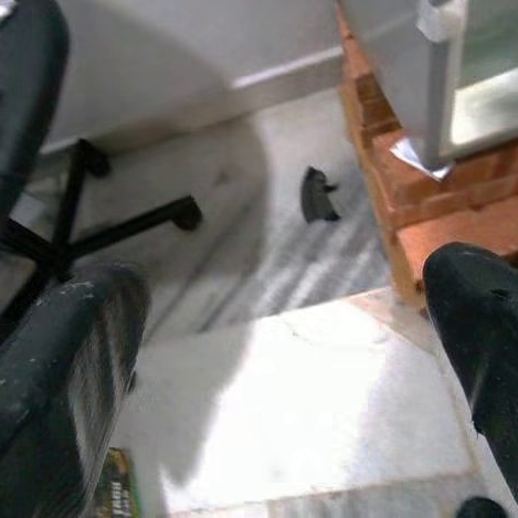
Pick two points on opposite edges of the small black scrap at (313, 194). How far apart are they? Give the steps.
Actual size ≈ 5.9 cm
Edge pixels: (300, 196), (330, 192)
Apparent size = √((330 − 300)² + (196 − 192)²) = 30 px
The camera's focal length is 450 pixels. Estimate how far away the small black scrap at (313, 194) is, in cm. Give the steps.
Distance = focal length × actual size ÷ apparent size = 450 × 5.9 ÷ 30 = 88.5 cm
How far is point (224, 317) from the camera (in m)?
0.85
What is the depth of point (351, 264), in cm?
82.3
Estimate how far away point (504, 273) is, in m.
0.08
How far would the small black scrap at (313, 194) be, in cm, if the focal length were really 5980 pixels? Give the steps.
Distance = focal length × actual size ÷ apparent size = 5980 × 5.9 ÷ 30 = 1176.1 cm
